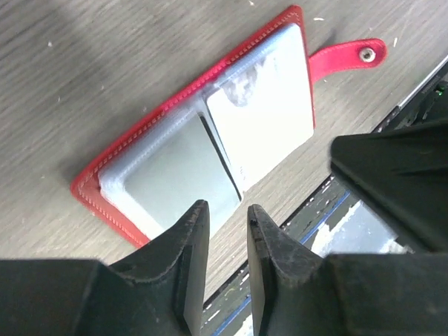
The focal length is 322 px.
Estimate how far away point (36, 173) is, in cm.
13.6
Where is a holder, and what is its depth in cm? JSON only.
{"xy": [178, 108], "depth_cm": 15.9}
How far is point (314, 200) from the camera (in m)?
0.346
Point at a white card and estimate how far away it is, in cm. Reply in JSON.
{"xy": [262, 117], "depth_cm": 20.2}
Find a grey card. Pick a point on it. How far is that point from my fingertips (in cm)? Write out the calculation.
Where the fingertips would meet: at (225, 206), depth ≈ 14.9 cm
Grey card: at (177, 173), depth ≈ 16.5 cm
Ahead = object depth − fingertip depth = 16.5 − 14.9 = 1.6 cm
Right of the fingertips ≈ -2.5 cm
Down from the fingertips ≈ -1.5 cm
Straight-line distance = √(ahead² + right² + down²) = √(1.6² + (-2.5)² + (-1.5)²) = 3.3 cm
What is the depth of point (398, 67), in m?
0.315
